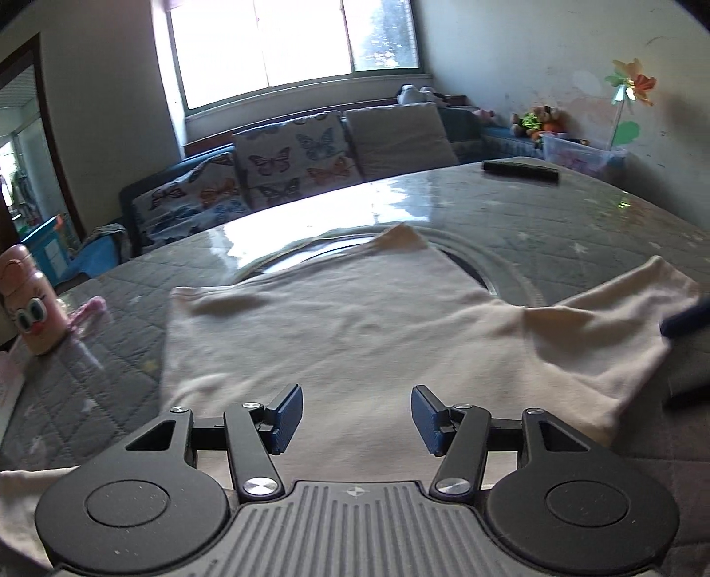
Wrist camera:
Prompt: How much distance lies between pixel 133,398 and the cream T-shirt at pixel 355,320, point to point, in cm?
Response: 20.8 cm

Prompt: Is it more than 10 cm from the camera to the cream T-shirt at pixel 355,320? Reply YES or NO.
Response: YES

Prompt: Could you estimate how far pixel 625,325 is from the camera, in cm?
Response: 20.7 cm

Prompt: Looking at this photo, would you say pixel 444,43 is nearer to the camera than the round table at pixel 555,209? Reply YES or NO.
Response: NO

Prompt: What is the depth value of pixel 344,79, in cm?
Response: 224.6 cm

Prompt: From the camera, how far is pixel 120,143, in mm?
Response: 1374 mm

